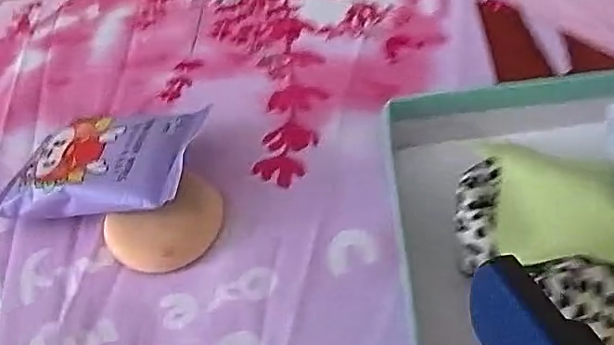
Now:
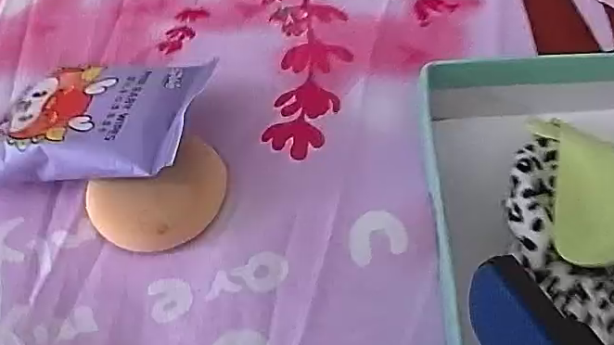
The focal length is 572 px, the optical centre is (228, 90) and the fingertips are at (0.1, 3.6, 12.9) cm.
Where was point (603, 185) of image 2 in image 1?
[540, 195]
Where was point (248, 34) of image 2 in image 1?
[237, 81]
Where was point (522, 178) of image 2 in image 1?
[467, 194]
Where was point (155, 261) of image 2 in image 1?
[165, 280]
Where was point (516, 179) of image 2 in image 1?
[461, 196]
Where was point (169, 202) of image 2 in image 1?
[174, 230]
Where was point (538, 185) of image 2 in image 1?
[481, 199]
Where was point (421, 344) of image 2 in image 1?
[389, 339]
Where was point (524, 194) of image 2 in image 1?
[469, 207]
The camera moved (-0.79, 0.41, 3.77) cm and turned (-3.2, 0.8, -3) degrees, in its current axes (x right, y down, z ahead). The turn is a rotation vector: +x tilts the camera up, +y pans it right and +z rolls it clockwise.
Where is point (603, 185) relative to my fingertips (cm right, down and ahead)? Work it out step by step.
In image 1: (540, 195)
Lens distortion: too large to triangulate
Depth ≈ 14.4 cm
Right of the camera ≈ 11.3 cm
Down from the camera ≈ 2.9 cm
Offset = (right, down, depth) - fingertips = (11.3, 2.9, 14.4) - (0.1, 3.6, 12.9) = (11.2, -0.7, 1.5) cm
Between the fingers? no
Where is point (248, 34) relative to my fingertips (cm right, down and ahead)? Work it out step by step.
In image 1: (237, 81)
Lens distortion: small
Corrected for the turn = (237, 81) rotated by (3.2, -0.8, 3) degrees = (230, 49)
Disparity in x = 230 - 248 = -18 px
Pixels from centre = 230 - 228 = 2 px
Depth = (focal length * move right - pixels from centre * move ahead) / disparity = (572 * (-0.79) - 2 * 3.77) / (-18) = (-451.88 - 7.54) / (-18) = -459.42 / (-18) = 25.5 cm
Right of the camera = (x - centre x) * depth / focal length = (248 - 228) * 25.5 / 572 = 0.9 cm
Down from the camera = (y - centre y) * depth / focal length = (34 - 90) * 25.5 / 572 = -2.5 cm
Offset = (right, down, depth) - fingertips = (0.9, -2.5, 25.5) - (0.1, 3.6, 12.9) = (0.8, -6.1, 12.6) cm
Between the fingers? no
